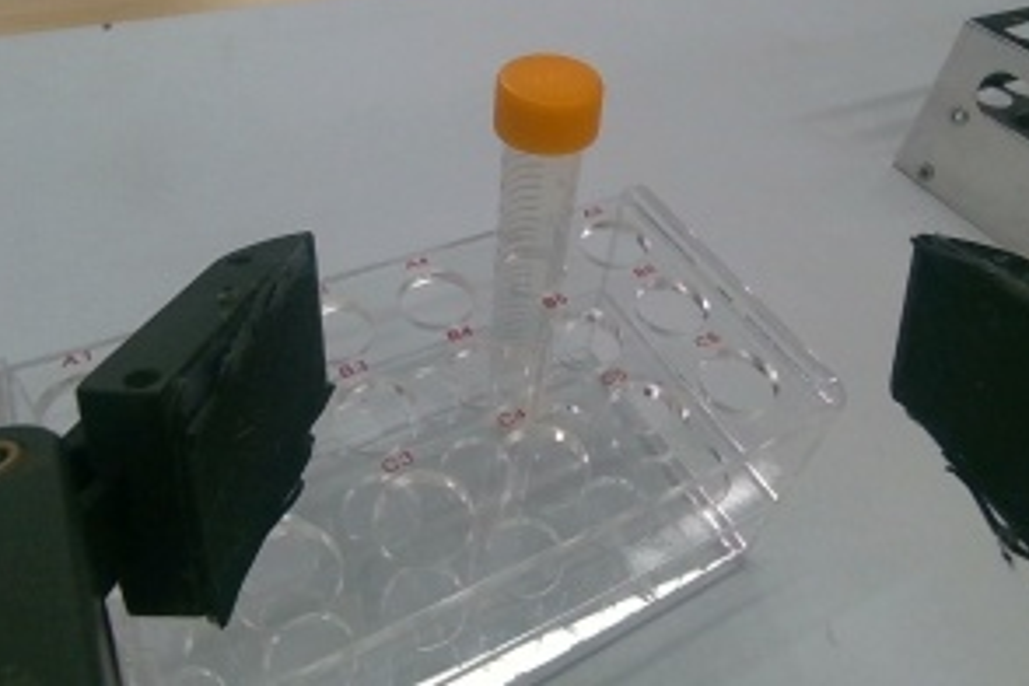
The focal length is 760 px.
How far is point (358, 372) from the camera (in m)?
0.155
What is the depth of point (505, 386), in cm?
15.8
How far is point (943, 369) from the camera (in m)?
0.091
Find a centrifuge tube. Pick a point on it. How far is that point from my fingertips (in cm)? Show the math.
Where the fingertips would meet: at (598, 279), depth ~ 11.2 cm
Centrifuge tube: at (551, 85), depth ~ 14.4 cm
Forward = object depth - fingertip depth = 14.4 - 11.2 = 3.2 cm
Right of the fingertips ~ -0.6 cm
Down from the fingertips ~ -3.6 cm
Straight-line distance = sqrt(forward**2 + right**2 + down**2) = sqrt(3.2**2 + (-0.6)**2 + (-3.6)**2) = 4.9 cm
